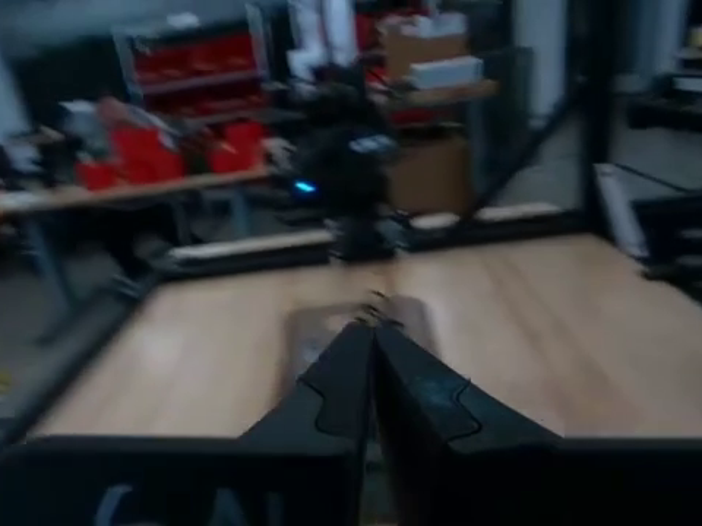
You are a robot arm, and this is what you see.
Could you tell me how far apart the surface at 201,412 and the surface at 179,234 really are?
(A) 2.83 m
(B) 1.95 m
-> (A) 2.83 m
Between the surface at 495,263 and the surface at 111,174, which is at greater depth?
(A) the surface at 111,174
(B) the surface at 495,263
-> (A) the surface at 111,174
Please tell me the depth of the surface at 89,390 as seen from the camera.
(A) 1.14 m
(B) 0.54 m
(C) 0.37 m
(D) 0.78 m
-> (B) 0.54 m
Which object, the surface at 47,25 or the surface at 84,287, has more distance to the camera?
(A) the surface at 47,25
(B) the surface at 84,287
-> (A) the surface at 47,25
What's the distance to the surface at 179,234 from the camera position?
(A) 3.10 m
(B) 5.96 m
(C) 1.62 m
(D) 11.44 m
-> (A) 3.10 m
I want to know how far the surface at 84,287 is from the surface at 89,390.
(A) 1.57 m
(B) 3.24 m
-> (B) 3.24 m
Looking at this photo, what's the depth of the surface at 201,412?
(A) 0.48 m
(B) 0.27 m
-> (A) 0.48 m
